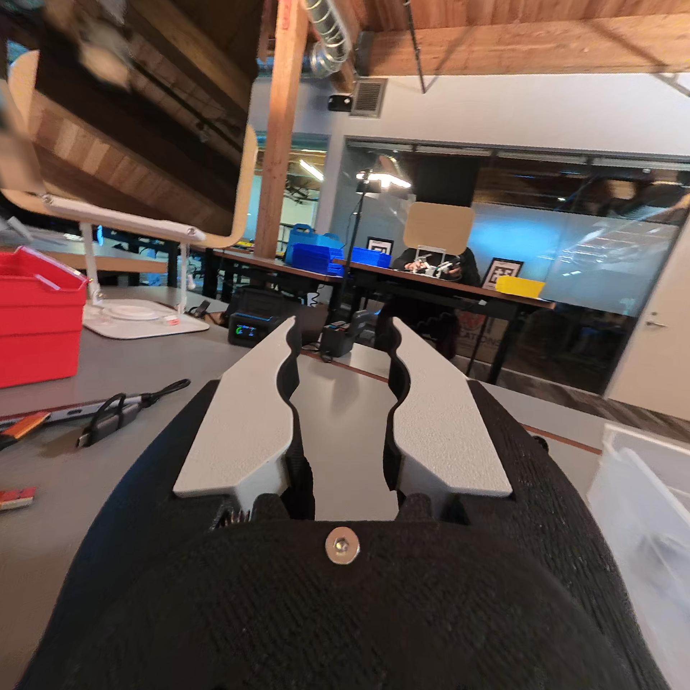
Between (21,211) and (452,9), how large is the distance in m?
4.051

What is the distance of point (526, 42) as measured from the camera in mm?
2858

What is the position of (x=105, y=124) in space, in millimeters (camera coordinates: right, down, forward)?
(-369, -339, 446)

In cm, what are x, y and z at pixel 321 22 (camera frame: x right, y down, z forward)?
(-18.5, -256.6, 230.6)

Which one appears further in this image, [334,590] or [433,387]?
[433,387]

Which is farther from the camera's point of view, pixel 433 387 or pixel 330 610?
pixel 433 387

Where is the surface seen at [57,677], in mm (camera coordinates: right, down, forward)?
(-40, 46, 40)

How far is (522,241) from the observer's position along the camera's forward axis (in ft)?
10.842

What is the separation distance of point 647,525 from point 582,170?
13.735ft

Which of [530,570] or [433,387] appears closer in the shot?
[530,570]

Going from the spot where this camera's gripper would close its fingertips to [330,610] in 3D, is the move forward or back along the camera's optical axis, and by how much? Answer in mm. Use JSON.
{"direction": "back", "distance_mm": 110}

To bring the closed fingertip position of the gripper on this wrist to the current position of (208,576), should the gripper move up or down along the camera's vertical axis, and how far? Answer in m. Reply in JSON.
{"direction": "down", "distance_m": 0.051}

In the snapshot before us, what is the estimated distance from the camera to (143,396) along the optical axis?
267 millimetres

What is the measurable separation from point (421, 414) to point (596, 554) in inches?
1.64

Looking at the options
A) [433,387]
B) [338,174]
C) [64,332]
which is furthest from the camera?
[338,174]

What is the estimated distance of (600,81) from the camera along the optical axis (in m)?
2.772

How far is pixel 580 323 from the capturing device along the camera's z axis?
324.9cm

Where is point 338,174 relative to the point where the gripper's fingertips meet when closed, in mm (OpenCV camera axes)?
(-88, -2266, 3708)

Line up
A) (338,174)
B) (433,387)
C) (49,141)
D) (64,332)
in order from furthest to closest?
(338,174), (49,141), (64,332), (433,387)

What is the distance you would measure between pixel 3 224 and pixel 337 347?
761 mm

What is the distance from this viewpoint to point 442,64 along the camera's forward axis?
3.155m

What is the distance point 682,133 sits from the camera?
2.652 metres

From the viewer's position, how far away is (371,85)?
11.437ft

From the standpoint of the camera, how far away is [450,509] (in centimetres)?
6.4

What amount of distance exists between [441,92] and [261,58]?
1946 mm

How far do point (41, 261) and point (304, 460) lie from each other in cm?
38.9

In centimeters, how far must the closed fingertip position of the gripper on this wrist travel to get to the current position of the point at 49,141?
59.1
